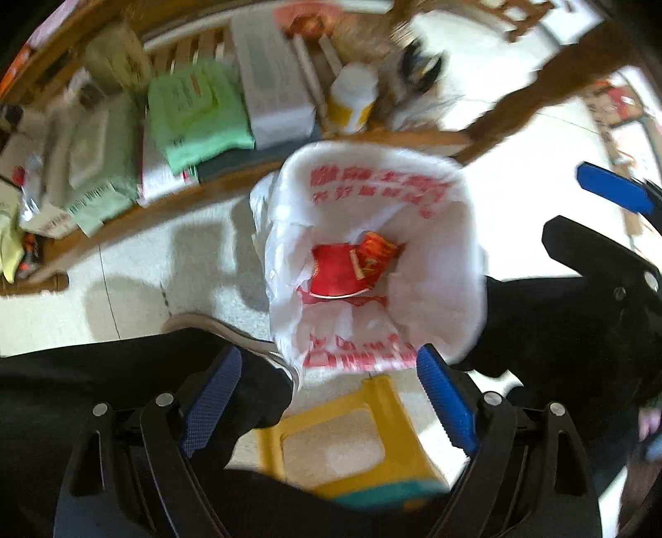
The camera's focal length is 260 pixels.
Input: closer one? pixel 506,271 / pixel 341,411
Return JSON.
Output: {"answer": "pixel 341,411"}
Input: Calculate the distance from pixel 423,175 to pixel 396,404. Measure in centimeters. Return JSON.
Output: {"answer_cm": 34.9}
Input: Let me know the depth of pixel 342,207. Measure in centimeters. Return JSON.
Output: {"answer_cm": 33.8}
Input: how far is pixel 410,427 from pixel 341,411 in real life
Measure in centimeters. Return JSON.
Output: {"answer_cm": 12.6}
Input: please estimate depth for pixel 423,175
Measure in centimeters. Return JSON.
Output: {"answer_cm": 26.4}
